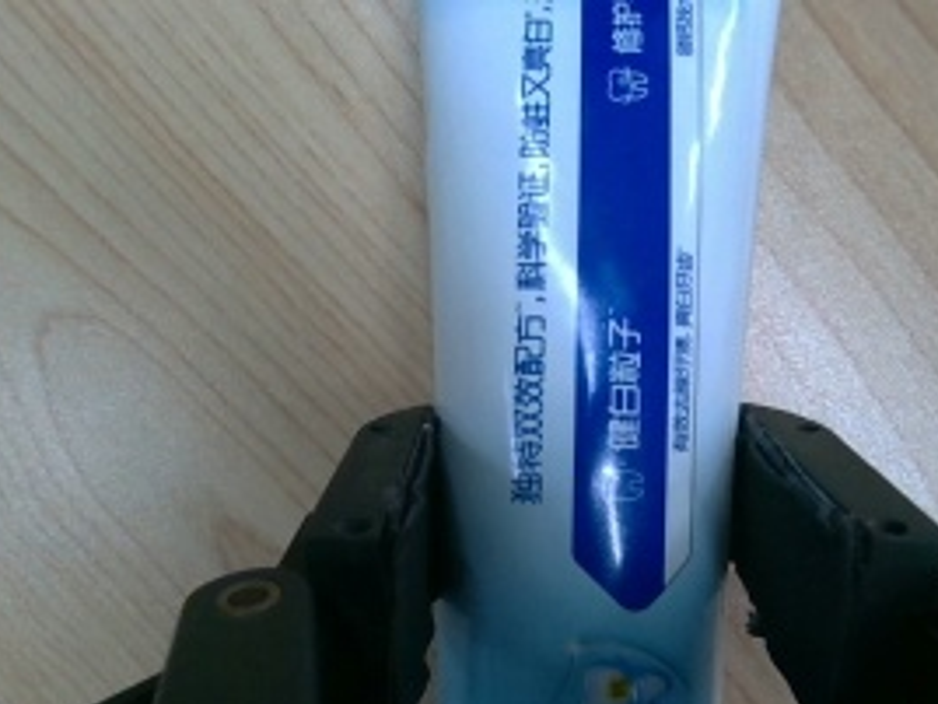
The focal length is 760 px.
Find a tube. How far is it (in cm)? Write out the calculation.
Pixel: (596, 96)
Edges: (442, 420), (733, 420)
Size in pixels = 733 - 442 = 291 px
True size ≈ 3.3 cm
Distance = focal length × true size / size in pixels = 760 × 3.3 / 291 = 8.6 cm
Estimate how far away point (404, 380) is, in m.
0.12
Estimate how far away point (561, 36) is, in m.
0.08
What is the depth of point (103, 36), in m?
0.12
